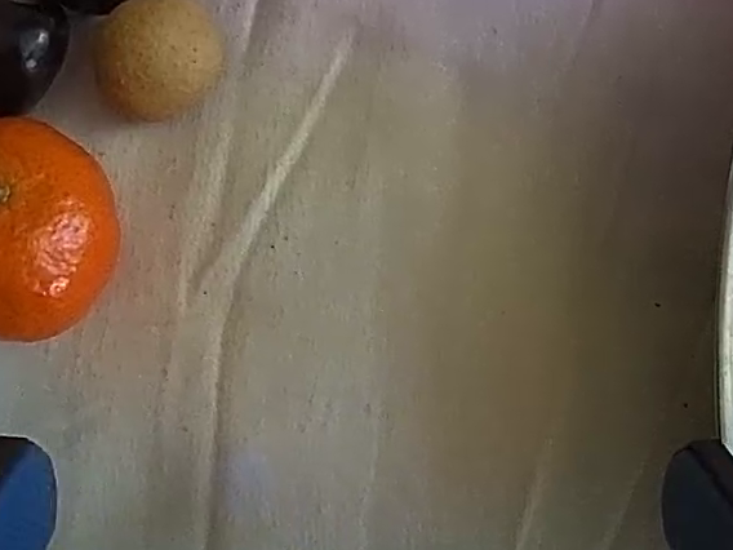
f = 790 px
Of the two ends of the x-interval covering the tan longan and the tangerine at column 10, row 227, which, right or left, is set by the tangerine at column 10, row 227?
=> left
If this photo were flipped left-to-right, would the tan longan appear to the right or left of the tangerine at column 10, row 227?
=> left
